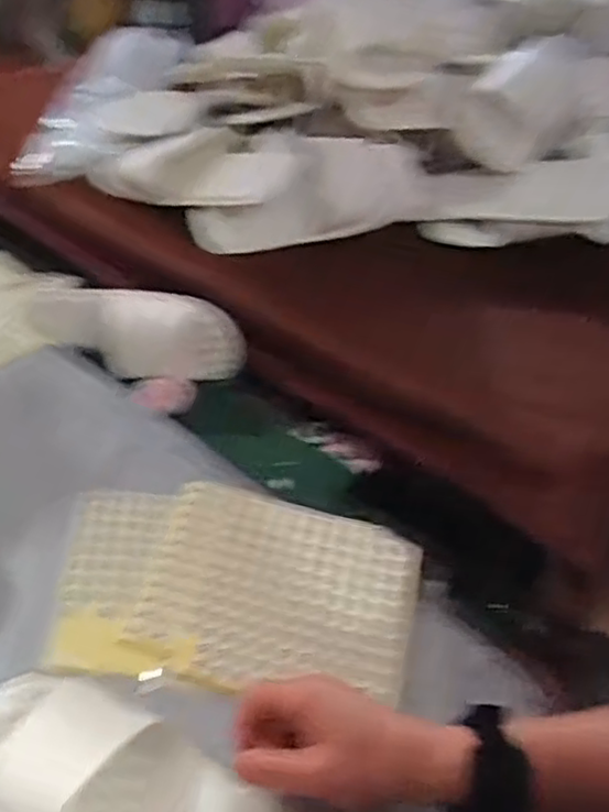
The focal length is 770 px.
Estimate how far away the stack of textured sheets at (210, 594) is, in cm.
60.6
